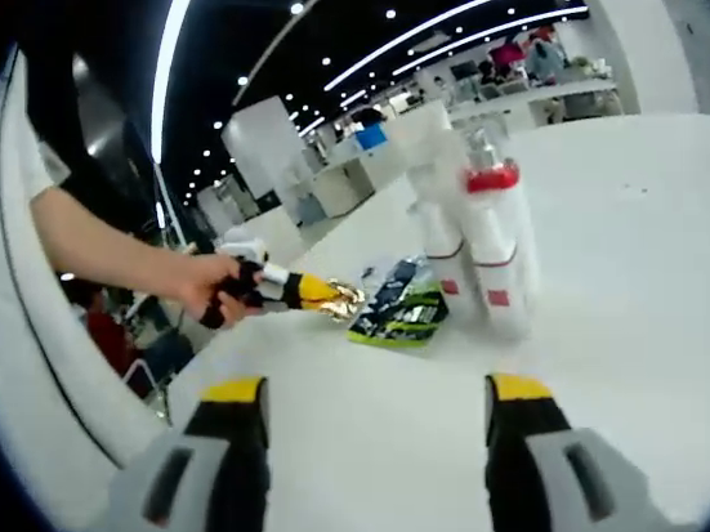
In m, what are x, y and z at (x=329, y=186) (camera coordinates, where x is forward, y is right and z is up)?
(3.759, -0.381, 1.145)

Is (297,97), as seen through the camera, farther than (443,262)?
Yes

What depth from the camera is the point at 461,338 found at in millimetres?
218

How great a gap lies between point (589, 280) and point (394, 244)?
0.316m

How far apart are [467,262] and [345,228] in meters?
0.508

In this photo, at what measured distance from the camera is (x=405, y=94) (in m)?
4.711

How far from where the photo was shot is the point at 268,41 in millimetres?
2500

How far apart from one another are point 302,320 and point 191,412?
249mm

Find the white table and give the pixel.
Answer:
(659, 314)

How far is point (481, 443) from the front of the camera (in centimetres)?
13.2

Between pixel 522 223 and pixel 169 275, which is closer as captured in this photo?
pixel 522 223

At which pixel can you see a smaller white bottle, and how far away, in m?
[437,235], 0.191 m

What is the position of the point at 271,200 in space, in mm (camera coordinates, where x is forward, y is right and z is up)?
(4500, -1485, 1142)

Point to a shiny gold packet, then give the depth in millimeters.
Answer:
(339, 298), 343 millimeters

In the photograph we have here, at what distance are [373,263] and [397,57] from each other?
584.4cm

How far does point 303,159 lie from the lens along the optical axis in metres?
3.881

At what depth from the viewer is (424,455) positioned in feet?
0.481

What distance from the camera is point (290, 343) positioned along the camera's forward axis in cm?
36.0

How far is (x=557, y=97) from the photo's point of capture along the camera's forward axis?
129.6cm

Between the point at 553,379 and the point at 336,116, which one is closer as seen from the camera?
the point at 553,379
